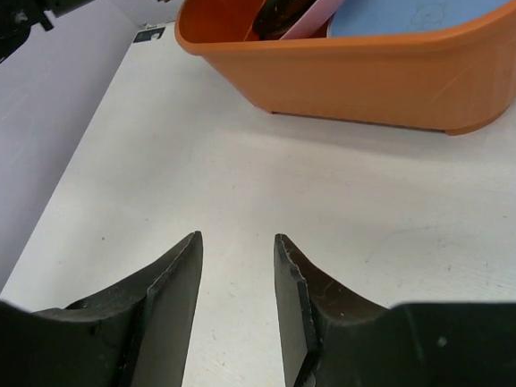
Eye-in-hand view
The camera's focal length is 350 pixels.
Input: What's the distance from my viewpoint to the pink plate at (304, 24)? Use a full sentence.
Output: The camera is separated from the pink plate at (304, 24) by 38.9 centimetres.
Input: Robot, is the light blue plate at (380, 8) under 20 centimetres from your finger tips? True or false?
Output: false
Input: need to line the fingers up with the pink plate at (304, 24), which way, left or right? Use a full sentence.
Output: From the hand's current position, the pink plate at (304, 24) is to the right.
